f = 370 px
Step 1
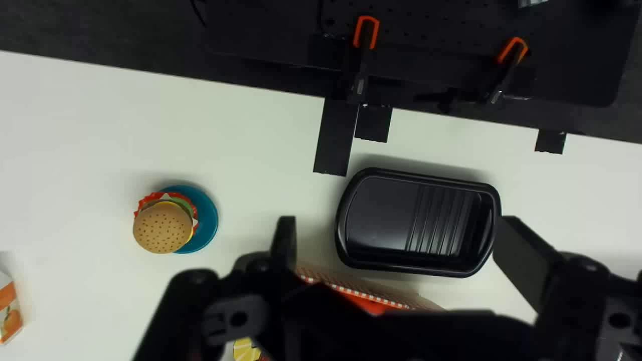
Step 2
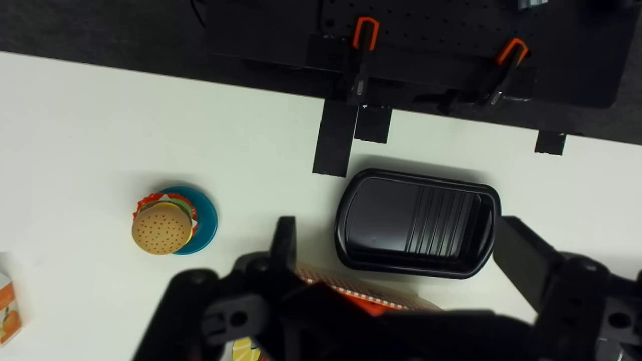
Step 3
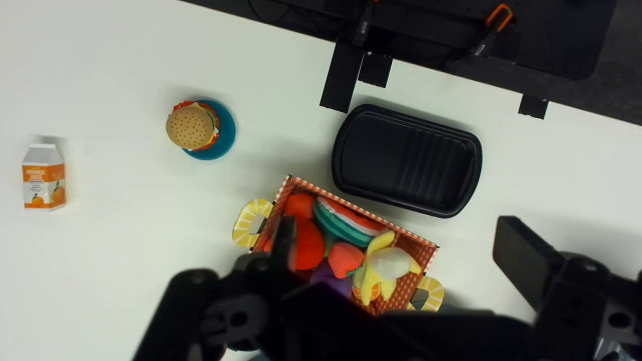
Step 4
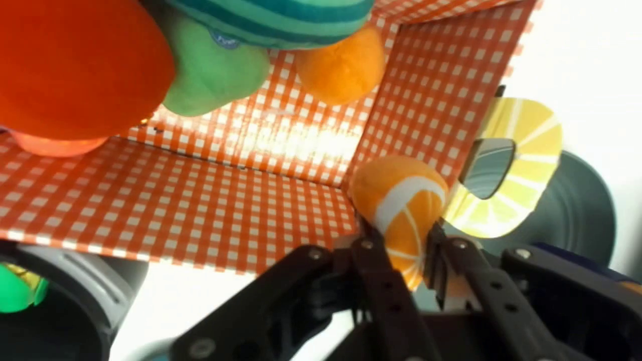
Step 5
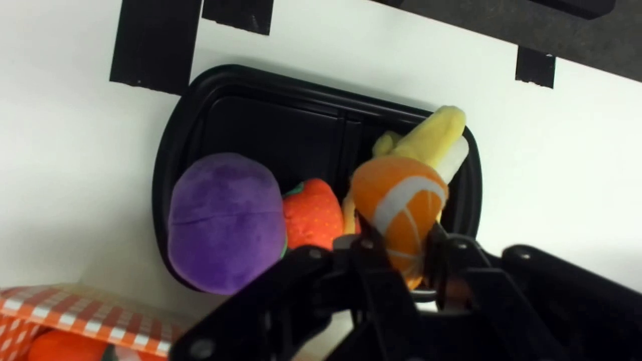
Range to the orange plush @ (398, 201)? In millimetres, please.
151
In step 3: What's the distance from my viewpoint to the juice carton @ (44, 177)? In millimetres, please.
572
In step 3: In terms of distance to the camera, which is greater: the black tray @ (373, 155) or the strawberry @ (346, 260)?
black tray
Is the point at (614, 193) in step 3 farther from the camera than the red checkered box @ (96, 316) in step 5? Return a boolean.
True
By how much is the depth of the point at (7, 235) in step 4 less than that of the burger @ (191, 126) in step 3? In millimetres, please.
395
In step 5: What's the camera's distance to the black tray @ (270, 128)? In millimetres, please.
282
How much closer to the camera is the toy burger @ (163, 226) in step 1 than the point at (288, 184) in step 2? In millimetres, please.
80
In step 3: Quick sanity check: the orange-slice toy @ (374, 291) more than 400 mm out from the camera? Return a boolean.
True
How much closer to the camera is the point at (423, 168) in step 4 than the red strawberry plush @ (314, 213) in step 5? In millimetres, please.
86
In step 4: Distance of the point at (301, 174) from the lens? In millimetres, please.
285
